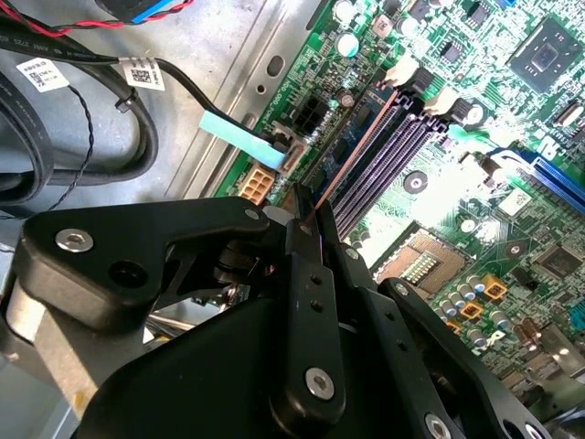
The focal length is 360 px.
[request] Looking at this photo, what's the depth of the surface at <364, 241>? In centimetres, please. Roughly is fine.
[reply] 20 cm
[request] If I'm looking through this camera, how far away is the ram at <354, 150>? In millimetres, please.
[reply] 160 mm
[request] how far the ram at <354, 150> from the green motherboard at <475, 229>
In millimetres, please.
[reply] 86 mm
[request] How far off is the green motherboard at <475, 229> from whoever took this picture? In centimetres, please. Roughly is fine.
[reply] 19 cm
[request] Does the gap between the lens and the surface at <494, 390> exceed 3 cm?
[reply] yes
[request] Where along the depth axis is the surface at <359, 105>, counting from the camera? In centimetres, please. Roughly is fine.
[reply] 16 cm
